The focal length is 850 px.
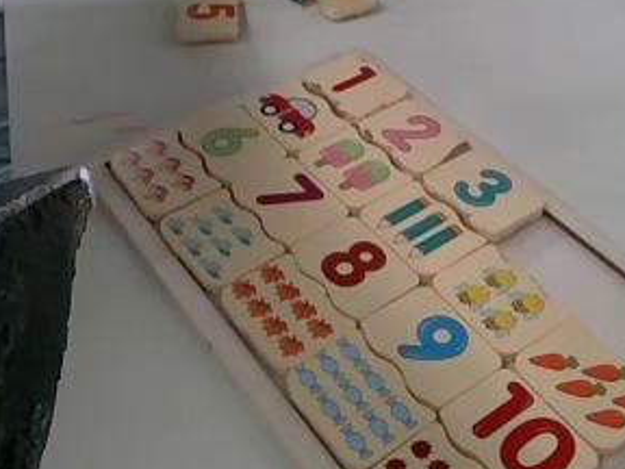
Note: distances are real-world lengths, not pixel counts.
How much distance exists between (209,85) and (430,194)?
0.351ft

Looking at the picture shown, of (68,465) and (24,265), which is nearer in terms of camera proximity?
(24,265)

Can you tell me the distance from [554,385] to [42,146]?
0.653 feet

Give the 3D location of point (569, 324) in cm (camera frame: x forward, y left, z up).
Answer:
(25.2, -7.5, -2.6)

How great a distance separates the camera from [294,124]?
314 mm

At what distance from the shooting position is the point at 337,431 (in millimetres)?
229

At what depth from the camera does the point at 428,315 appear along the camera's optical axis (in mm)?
254

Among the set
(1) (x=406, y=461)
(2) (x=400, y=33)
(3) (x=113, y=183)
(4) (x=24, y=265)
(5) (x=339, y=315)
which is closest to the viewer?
(4) (x=24, y=265)

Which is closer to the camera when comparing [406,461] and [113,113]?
[406,461]

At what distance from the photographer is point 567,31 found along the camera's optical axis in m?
0.366

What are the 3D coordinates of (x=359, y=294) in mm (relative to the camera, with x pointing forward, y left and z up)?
(260, -14, -18)

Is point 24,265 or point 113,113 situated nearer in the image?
point 24,265

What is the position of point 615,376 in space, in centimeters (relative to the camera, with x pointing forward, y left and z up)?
(24.0, -8.4, -3.9)

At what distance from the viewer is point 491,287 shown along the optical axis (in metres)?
0.261

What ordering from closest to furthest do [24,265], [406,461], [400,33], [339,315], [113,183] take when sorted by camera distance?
[24,265]
[406,461]
[339,315]
[113,183]
[400,33]

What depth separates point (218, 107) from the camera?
0.325 m

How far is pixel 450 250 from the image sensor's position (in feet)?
0.891

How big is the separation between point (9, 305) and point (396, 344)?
0.588 feet

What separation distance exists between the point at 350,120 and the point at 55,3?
0.162m

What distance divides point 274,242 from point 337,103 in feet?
0.242

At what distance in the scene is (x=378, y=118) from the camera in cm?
31.5

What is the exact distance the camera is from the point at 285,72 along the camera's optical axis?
345 mm

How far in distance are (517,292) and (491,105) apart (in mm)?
97
